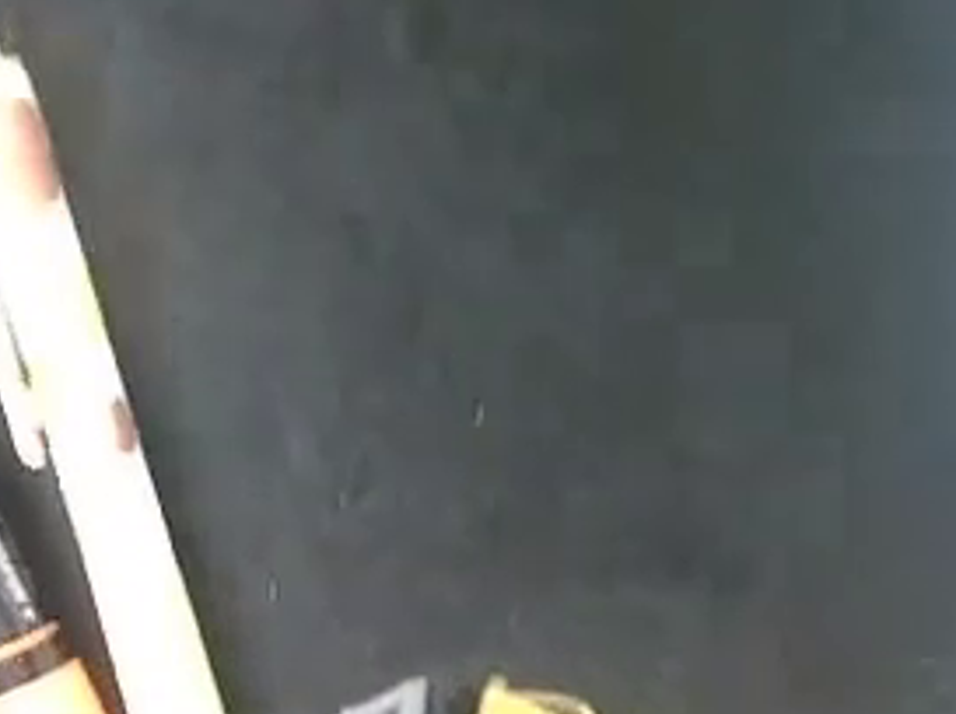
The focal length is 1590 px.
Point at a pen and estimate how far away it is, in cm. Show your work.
Position in the image: (15, 232)
Edge pixels: (11, 422), (125, 387)
Span in pixels = sqrt((125 - 11)^2 + (422 - 387)^2) = 119 px
Physical span: about 1.6 cm
Distance = focal length * physical span / span in pixels = 1590 * 1.6 / 119 = 21.4 cm
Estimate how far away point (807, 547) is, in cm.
21.3
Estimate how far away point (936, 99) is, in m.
0.206
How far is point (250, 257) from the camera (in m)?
0.210
